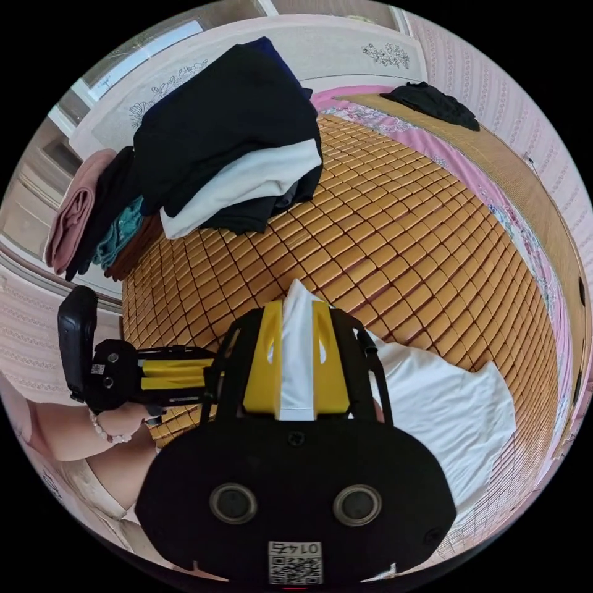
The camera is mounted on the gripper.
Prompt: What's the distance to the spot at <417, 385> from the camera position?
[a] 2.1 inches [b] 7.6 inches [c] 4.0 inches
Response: [c] 4.0 inches

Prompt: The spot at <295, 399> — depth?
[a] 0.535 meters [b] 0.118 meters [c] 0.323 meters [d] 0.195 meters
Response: [b] 0.118 meters

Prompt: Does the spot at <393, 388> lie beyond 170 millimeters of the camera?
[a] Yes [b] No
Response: [b] No

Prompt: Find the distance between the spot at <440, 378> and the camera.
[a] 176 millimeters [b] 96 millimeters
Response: [b] 96 millimeters

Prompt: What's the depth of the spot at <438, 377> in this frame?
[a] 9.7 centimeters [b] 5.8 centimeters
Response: [a] 9.7 centimeters

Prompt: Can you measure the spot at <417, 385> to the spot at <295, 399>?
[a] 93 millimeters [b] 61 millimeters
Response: [a] 93 millimeters

